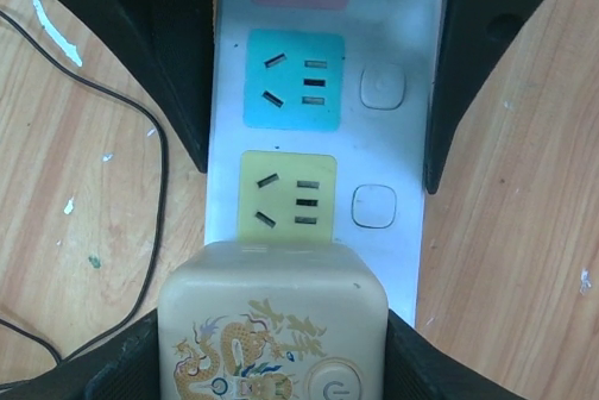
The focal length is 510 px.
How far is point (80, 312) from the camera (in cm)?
21.8
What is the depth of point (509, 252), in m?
0.214
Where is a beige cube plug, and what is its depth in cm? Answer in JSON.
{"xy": [272, 310], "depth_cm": 12.1}
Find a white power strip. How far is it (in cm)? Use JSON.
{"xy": [378, 16], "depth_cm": 17.4}
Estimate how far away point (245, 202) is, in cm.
17.8
